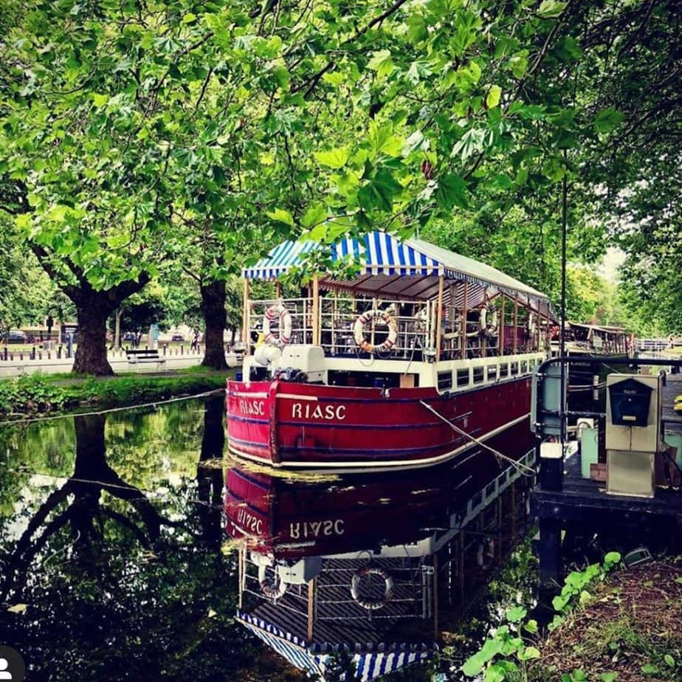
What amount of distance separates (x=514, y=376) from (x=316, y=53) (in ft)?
56.8

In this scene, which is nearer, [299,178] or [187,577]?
[299,178]

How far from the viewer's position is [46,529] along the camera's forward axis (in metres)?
9.46

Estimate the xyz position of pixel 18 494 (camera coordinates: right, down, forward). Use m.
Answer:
(-5.63, 2.69, 11.49)

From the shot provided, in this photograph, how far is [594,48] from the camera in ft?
28.5

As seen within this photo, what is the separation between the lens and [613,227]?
55.7 feet

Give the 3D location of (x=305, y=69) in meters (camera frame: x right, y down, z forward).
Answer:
(-0.29, -2.20, 5.33)

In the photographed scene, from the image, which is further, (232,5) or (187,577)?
(187,577)

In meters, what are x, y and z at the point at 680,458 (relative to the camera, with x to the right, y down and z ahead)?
(4.48, 1.55, 8.69)

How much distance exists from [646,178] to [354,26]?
10.3 m

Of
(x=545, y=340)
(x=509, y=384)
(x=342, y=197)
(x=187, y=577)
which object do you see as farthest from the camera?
(x=545, y=340)

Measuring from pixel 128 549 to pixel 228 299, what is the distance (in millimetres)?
33154

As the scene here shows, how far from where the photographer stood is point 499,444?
18.1 meters

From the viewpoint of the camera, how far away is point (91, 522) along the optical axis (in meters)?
9.86

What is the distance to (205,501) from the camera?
36.7ft

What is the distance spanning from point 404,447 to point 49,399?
12511 mm

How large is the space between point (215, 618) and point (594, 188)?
9.97 m

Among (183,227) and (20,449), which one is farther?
(183,227)

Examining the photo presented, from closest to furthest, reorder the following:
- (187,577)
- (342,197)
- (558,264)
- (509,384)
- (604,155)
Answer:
(342,197), (187,577), (604,155), (509,384), (558,264)

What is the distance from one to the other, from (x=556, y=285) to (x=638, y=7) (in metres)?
31.2

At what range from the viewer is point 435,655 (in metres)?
5.99

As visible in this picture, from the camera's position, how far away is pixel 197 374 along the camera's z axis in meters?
30.6

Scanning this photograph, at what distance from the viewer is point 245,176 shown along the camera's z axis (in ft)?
23.7
